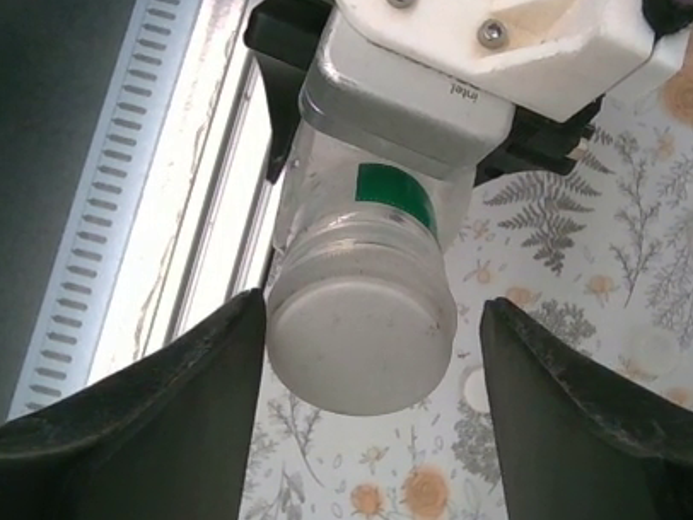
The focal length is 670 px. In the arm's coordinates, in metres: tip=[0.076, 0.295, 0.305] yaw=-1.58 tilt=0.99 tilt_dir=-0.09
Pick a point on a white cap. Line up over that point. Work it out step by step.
White cap: at (361, 328)
Going straight down, the gripper lands at: (371, 310)
Error right in the image ≈ -0.003 m
Error up in the image ≈ -0.003 m
Image right, in the arm's axes = (cos(yaw), sin(yaw)) = (cos(-1.58), sin(-1.58)) = (-0.009, -1.000)
Image up, in the arm's axes = (-sin(yaw), cos(yaw)) = (1.000, -0.009)
Move = error right · image right + error up · image up = -0.003 · (-0.009, -1.000) + (-0.003) · (1.000, -0.009) = (-0.003, 0.003) m
Goal = tip + move = (0.076, 0.295) + (-0.003, 0.003) = (0.073, 0.298) m
Distance to move = √((-0.003)² + 0.003²) = 0.004 m
Lined up to begin with (within 0.02 m)? 0.004 < 0.02, so yes
